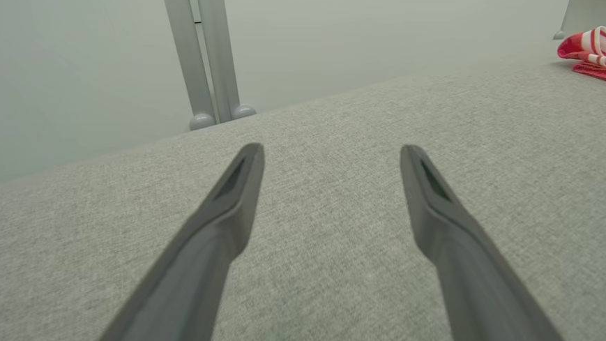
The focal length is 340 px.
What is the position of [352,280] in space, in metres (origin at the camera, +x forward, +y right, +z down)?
(0.139, 0.020, 0.044)

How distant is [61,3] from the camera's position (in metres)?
0.409

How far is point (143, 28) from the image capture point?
462 mm

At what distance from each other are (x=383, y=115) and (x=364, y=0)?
407 millimetres

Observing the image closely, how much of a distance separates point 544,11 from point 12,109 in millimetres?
1114

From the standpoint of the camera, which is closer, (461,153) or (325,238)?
(325,238)

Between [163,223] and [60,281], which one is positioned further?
[163,223]

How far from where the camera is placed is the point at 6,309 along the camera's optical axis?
5.49 inches

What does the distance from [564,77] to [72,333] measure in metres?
0.412

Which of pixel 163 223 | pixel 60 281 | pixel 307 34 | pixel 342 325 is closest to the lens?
pixel 342 325

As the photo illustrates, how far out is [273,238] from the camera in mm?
160

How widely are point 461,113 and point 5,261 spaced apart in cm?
28.6

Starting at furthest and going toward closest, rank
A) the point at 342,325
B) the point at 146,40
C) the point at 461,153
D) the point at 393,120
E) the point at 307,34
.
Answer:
the point at 307,34
the point at 146,40
the point at 393,120
the point at 461,153
the point at 342,325

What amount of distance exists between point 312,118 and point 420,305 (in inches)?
6.55

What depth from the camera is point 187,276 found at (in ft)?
0.221

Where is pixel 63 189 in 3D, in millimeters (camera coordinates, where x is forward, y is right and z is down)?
(208, -141, 11)

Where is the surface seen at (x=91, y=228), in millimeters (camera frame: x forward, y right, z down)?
(175, -104, 28)

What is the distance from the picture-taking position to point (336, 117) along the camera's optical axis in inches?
10.31

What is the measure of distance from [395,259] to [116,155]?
19.7cm

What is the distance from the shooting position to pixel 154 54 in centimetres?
48.6

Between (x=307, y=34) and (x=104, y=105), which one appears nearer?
(x=104, y=105)

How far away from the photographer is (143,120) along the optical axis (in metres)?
0.530

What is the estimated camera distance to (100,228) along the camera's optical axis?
175 millimetres
